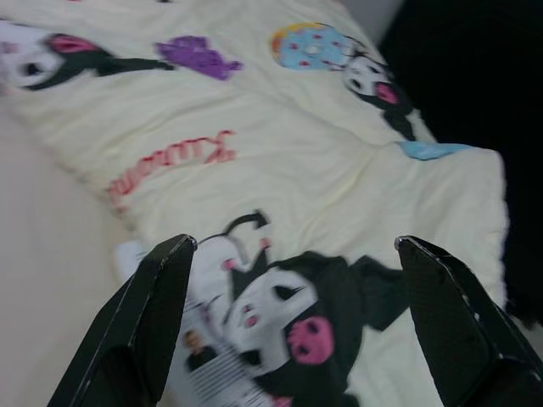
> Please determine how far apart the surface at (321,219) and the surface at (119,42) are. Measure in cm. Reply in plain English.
Estimated: 36.3cm.
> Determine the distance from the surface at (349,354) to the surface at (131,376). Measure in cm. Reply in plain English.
They're about 24.9cm apart.
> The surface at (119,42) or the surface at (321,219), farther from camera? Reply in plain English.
I think the surface at (119,42).
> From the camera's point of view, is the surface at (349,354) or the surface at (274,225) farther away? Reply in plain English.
The surface at (274,225), I'd say.
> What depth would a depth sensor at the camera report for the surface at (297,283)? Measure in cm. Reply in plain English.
The camera is 30.4cm from the surface at (297,283).
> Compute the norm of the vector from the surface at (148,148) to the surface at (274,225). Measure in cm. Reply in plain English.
Around 15.6cm.
